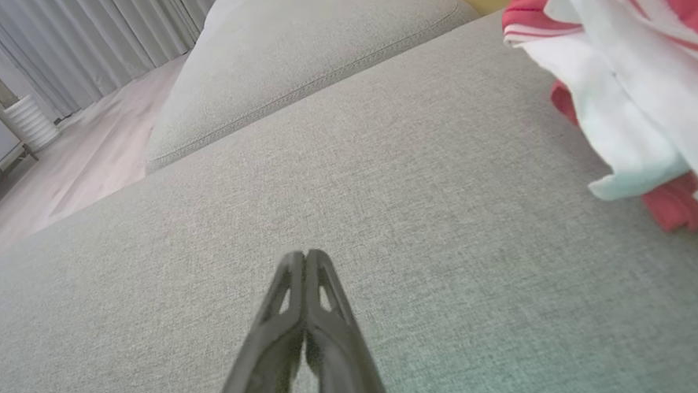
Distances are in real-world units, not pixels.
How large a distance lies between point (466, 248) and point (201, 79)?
64.7 cm

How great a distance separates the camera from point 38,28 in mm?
3012

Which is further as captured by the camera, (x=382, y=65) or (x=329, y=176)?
(x=382, y=65)

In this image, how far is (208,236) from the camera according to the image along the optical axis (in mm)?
240

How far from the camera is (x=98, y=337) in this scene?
20.3 centimetres

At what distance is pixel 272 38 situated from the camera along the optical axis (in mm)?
673

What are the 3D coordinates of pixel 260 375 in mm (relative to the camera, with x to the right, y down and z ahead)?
(-15, 31, 64)

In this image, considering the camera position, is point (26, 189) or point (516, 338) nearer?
point (516, 338)

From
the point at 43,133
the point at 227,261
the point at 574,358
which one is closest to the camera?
the point at 574,358

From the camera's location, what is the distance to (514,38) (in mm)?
204

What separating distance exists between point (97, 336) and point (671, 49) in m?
0.295

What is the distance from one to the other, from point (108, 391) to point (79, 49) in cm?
394.1

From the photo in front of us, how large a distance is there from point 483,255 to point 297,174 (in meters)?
0.137

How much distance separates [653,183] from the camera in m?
0.144

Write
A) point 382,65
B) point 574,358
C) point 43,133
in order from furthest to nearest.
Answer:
point 43,133 → point 382,65 → point 574,358

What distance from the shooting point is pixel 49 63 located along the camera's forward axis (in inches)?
124.43

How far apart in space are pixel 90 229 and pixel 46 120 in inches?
128.74

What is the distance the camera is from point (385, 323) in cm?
15.6

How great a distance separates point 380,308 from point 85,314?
7.61 inches

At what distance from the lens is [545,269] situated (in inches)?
6.10

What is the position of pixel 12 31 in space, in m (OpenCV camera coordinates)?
(-2.782, -1.389, 2.978)

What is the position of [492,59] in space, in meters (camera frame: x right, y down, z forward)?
(0.102, -0.098, 0.304)

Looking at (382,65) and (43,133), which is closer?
(382,65)
